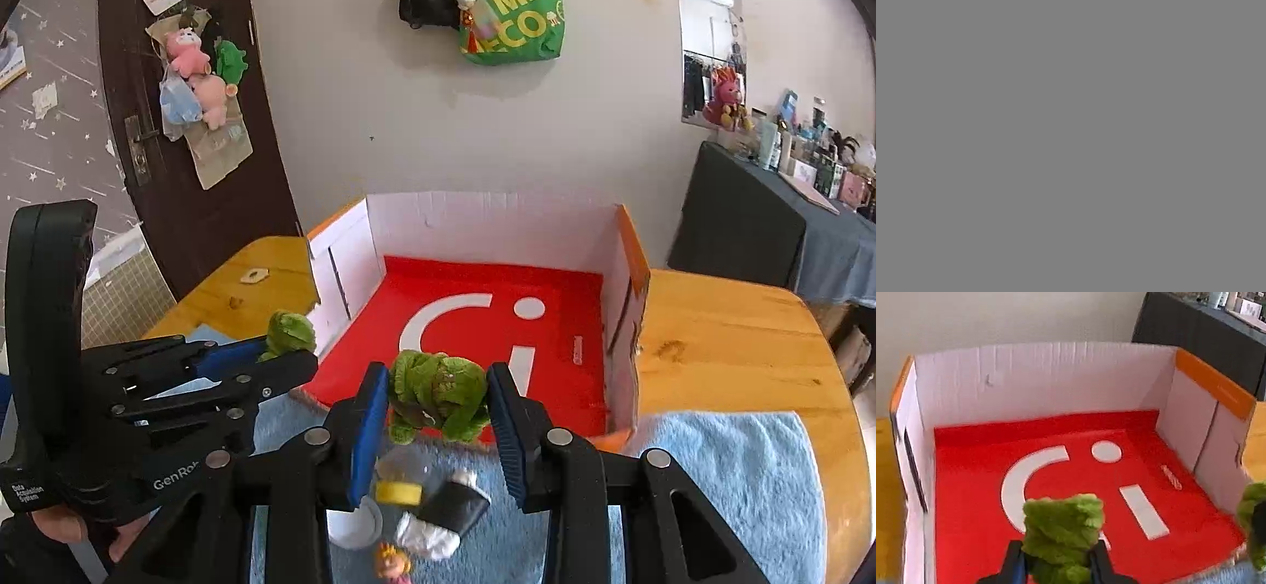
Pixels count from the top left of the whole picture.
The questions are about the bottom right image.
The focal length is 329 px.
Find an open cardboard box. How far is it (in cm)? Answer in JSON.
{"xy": [1035, 385], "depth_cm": 32.3}
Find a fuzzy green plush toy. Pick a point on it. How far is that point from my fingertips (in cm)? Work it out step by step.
Where the fingertips would meet: at (1056, 551), depth ~ 13.1 cm
Fuzzy green plush toy: at (1063, 546), depth ~ 10.6 cm
Forward = object depth - fingertip depth = 10.6 - 13.1 = -2.5 cm
Right of the fingertips ~ 0.2 cm
Down from the fingertips ~ -0.9 cm
Distance = sqrt(forward**2 + right**2 + down**2) = sqrt((-2.5)**2 + 0.2**2 + (-0.9)**2) = 2.7 cm
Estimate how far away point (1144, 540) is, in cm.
25.6
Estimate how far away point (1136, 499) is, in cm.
29.5
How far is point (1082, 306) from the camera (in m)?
1.185
